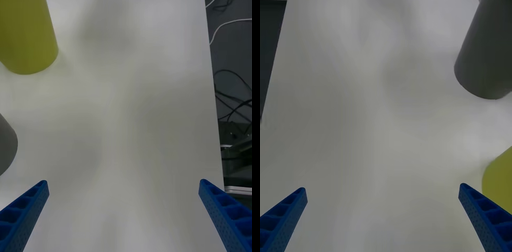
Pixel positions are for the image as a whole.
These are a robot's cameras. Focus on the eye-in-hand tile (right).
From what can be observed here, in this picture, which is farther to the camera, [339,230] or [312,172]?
[312,172]

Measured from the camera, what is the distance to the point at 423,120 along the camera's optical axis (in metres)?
0.460

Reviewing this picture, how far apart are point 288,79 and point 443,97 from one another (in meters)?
0.358

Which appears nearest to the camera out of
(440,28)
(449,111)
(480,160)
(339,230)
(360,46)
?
(339,230)

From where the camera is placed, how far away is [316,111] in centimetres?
43.4

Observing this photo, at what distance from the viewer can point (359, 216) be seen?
35.2cm

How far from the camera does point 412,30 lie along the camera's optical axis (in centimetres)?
59.7

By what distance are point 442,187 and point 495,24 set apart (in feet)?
1.002

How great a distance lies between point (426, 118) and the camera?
0.462 metres

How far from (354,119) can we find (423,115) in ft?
0.502

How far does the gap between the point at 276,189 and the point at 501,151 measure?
450 mm

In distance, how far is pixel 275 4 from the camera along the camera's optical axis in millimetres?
1695

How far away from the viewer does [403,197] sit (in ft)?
1.237

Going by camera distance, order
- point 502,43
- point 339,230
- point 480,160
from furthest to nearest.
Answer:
point 480,160 > point 502,43 > point 339,230

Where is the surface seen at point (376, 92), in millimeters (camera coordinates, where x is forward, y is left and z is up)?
(481, 21, 78)

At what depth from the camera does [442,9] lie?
2.158 feet

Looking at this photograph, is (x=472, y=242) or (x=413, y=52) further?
(x=413, y=52)

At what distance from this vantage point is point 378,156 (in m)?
0.408

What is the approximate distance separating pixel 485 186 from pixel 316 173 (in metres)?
0.321

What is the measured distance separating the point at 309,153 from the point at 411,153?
200 millimetres

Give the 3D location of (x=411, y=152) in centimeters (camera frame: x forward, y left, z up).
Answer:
(42.1, -5.2, -5.3)

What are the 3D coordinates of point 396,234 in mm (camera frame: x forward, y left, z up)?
(345, -17, -186)

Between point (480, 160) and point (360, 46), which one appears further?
point (360, 46)
